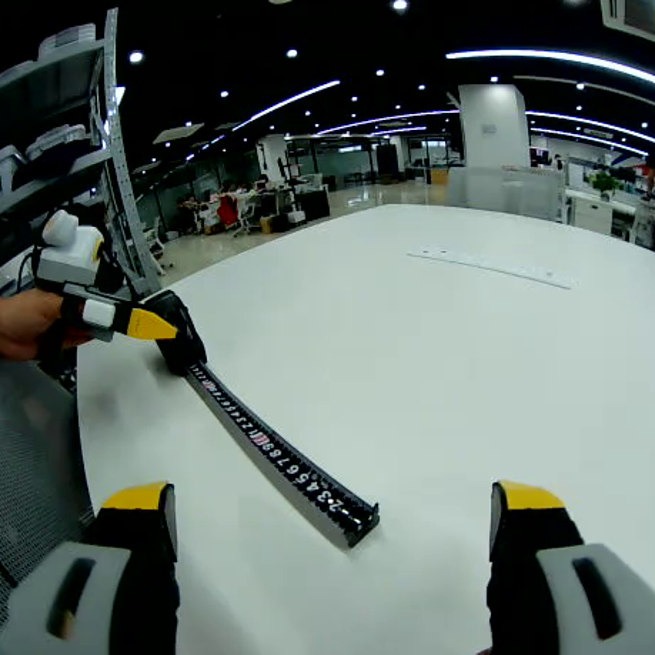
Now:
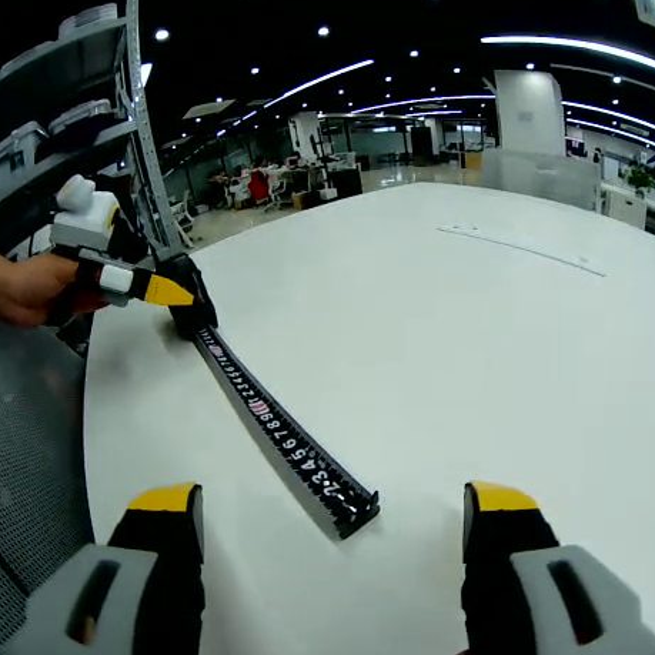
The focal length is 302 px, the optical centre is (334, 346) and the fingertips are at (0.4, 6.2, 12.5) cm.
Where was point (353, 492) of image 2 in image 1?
[355, 506]
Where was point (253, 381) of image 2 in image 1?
[250, 414]
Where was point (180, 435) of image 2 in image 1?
[185, 469]
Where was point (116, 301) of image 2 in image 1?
[100, 336]
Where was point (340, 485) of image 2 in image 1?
[343, 502]
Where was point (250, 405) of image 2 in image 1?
[251, 437]
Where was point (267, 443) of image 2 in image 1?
[272, 470]
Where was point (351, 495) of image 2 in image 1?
[354, 509]
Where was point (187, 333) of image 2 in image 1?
[178, 369]
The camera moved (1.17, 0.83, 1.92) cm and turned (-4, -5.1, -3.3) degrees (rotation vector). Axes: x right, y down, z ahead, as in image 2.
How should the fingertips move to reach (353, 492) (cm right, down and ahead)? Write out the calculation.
Same point in image 1: (355, 506)
Lens distortion: significant, but it mostly cancels in the depth
With the camera's turn undone = (355, 506) rotated by (4, 5.1, 3.3) degrees = (373, 483)
Disparity in x = 373 - 353 = 20 px
Pixels from centre = 373 - 334 = 39 px
Depth = (focal length * move right - pixels from centre * move ahead) / disparity = (302 * 1.17 - 39 * 1.92) / 20 = (353.34 - 74.88) / 20 = 278.46 / 20 = 13.9 cm
Right of the camera: about 0.9 cm
Down from the camera: about 7.4 cm
From the fingertips = (right, down, depth) - fingertips = (0.9, 7.4, 13.9) - (0.4, 6.2, 12.5) = (0.5, 1.2, 1.4) cm
Between the fingers? maybe
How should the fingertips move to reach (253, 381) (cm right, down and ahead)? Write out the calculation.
Same point in image 1: (250, 414)
Lens distortion: too large to triangulate
Depth: about 22.2 cm
Right of the camera: about -6.2 cm
Down from the camera: about 2.7 cm
From the fingertips = (right, down, depth) - fingertips = (-6.2, 2.7, 22.2) - (0.4, 6.2, 12.5) = (-6.6, -3.5, 9.7) cm
Between the fingers? no
